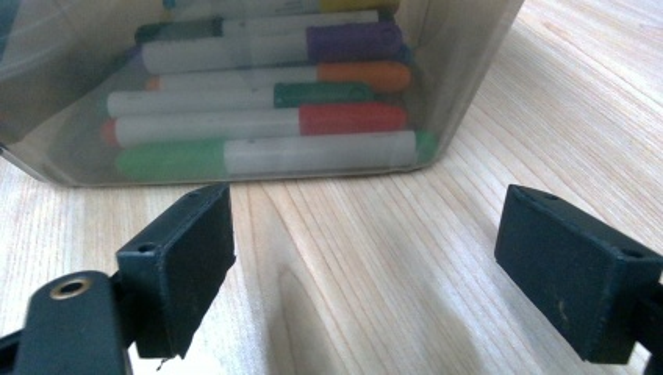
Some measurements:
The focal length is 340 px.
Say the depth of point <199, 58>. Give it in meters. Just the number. 0.093
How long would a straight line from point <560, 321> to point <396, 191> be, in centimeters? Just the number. 8.2
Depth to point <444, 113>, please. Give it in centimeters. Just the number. 13.0
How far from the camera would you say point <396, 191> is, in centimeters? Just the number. 14.8
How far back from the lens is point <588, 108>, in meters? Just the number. 0.180
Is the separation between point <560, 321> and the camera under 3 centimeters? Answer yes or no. no
